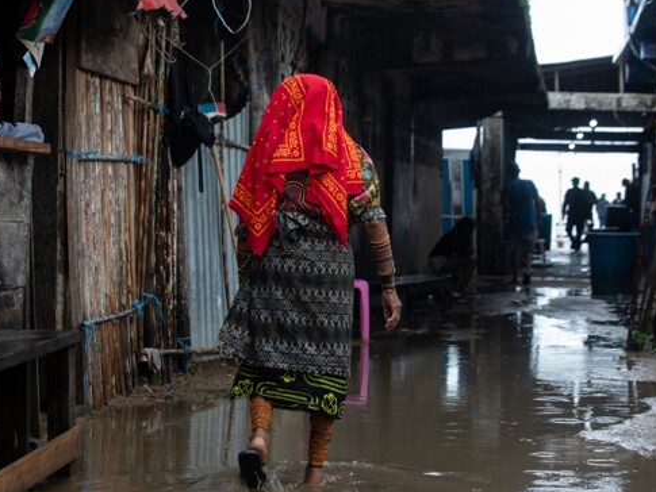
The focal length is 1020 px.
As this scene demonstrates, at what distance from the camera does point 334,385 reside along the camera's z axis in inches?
176

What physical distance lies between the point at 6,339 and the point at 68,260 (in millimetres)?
1807

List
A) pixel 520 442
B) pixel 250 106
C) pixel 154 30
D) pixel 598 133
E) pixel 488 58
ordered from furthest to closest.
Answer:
pixel 598 133 → pixel 488 58 → pixel 250 106 → pixel 154 30 → pixel 520 442

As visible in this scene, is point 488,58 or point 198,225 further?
point 488,58

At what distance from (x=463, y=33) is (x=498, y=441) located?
27.2 ft

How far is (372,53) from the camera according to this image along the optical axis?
13.0 m

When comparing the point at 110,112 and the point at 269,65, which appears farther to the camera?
the point at 269,65

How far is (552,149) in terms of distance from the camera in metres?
35.0

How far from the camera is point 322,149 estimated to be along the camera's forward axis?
14.3ft

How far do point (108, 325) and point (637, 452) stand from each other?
3230mm

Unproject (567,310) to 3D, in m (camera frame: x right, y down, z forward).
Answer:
(3.17, 0.85, 13.59)

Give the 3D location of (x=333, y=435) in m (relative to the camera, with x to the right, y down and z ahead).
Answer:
(0.03, 1.08, 5.81)

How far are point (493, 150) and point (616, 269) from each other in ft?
24.4

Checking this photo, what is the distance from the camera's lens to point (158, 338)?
7164 millimetres

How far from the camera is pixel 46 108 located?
5.96 meters

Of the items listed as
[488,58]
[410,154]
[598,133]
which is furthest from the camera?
[598,133]

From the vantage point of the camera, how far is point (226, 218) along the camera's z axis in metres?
8.14

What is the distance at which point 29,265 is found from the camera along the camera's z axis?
5888 millimetres

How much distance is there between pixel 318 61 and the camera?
36.5 ft

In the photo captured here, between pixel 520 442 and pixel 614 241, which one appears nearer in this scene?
pixel 520 442

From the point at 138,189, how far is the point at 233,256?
5.80ft

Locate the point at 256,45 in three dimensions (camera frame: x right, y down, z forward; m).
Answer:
(-0.61, -1.72, 8.76)

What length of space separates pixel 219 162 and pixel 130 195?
1.41m
